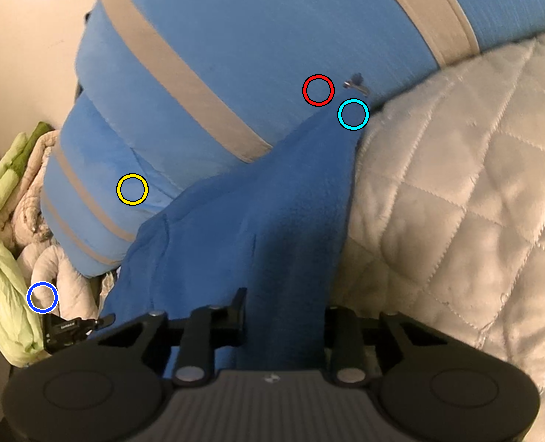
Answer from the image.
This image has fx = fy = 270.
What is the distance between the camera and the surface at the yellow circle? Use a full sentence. The distance from the camera to the surface at the yellow circle comes out to 402 millimetres.
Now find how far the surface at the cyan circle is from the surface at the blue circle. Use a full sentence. Taking depth into account, the surface at the blue circle and the surface at the cyan circle are 895 millimetres apart.
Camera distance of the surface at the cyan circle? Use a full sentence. The camera depth at the surface at the cyan circle is 157 millimetres.
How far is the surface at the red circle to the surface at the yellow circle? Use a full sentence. In the real scene, the surface at the red circle and the surface at the yellow circle are separated by 329 millimetres, point to point.
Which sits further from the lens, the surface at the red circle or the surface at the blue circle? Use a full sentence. Of the surface at the blue circle and the surface at the red circle, the one farther from the camera is the surface at the blue circle.
